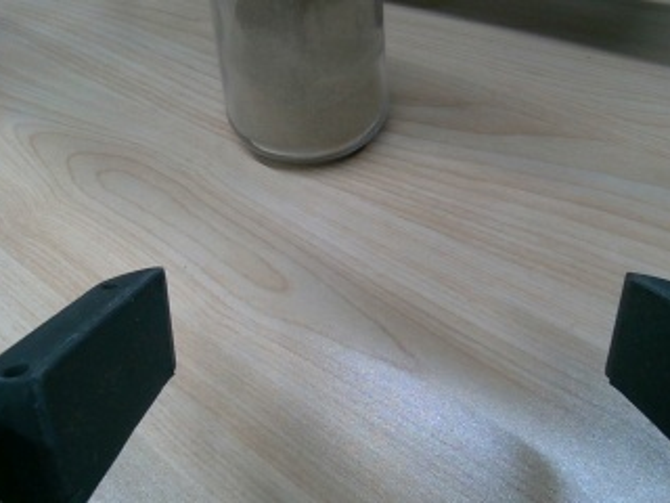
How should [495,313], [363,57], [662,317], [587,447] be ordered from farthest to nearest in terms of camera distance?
[363,57]
[495,313]
[587,447]
[662,317]

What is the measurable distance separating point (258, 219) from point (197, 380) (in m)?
0.052

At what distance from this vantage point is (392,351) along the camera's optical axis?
107mm

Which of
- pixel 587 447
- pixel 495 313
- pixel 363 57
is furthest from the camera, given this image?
pixel 363 57

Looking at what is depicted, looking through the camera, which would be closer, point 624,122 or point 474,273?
point 474,273

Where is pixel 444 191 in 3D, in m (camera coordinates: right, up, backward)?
(0.034, 0.018, -0.140)

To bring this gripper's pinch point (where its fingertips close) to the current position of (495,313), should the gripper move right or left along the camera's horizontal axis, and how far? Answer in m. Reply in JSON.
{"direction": "right", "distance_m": 0.028}

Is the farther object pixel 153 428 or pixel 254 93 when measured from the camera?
pixel 254 93

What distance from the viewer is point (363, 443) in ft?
0.307

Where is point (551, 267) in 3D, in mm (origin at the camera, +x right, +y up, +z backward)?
(57, -4, -119)

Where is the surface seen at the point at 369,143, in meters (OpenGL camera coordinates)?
(0.012, 0.038, -0.158)

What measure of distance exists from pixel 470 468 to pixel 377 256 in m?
0.057

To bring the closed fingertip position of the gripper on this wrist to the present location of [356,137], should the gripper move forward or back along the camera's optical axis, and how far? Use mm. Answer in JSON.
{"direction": "forward", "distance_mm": 37}

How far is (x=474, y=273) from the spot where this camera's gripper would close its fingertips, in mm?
26

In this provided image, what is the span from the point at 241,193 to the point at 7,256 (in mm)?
70

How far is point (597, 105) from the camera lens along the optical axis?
165 mm

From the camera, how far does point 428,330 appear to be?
11.0 cm

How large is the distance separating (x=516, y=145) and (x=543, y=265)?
5.2 cm

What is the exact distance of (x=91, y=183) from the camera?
15.5 cm

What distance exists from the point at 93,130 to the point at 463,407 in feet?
0.537

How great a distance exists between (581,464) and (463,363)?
0.029 m

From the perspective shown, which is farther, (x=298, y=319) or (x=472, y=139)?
(x=472, y=139)

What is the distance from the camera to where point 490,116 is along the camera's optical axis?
16.4cm

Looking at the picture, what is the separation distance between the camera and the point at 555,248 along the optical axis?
123 millimetres

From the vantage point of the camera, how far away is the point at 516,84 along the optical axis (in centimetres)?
17.7

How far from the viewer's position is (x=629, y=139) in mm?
151

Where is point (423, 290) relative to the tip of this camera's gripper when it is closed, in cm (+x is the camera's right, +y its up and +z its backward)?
(1.1, -0.4, -0.5)
